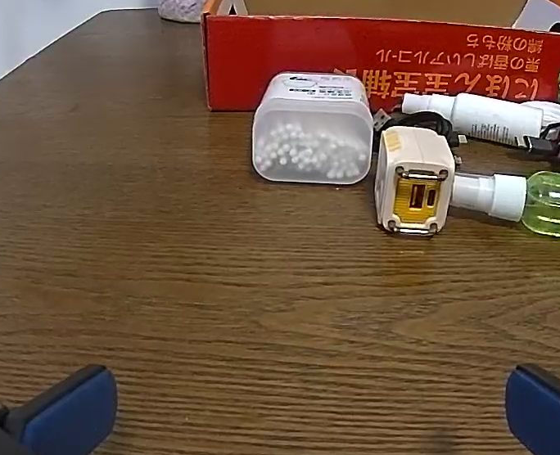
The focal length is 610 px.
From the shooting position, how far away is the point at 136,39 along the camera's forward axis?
607 millimetres

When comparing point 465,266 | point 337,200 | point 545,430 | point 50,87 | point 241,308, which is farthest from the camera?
point 50,87

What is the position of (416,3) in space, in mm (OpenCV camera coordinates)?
(141, -235, 599)

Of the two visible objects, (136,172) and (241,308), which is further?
(136,172)

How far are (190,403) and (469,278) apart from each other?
13.7 cm

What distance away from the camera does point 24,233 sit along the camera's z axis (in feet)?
0.98

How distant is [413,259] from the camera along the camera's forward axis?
280mm

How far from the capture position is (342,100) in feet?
1.09

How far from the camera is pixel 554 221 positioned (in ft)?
0.94

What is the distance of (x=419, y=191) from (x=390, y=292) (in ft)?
0.18

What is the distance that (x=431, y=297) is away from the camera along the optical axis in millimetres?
256

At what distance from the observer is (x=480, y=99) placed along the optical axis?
0.39m

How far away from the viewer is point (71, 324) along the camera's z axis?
240 millimetres

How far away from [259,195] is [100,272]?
0.10 metres

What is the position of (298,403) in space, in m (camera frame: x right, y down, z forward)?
(0.006, 0.061, 0.208)

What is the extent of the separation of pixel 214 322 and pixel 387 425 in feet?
0.27

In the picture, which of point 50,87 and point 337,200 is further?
point 50,87

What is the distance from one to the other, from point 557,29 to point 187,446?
0.51 meters

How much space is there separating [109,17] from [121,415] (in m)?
0.61

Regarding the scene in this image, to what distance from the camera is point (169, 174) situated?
0.35 m

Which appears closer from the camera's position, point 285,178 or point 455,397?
point 455,397

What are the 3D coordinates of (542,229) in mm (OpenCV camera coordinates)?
(133, 1, 290)

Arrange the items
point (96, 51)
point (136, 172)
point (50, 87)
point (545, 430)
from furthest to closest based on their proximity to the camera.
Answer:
point (96, 51), point (50, 87), point (136, 172), point (545, 430)
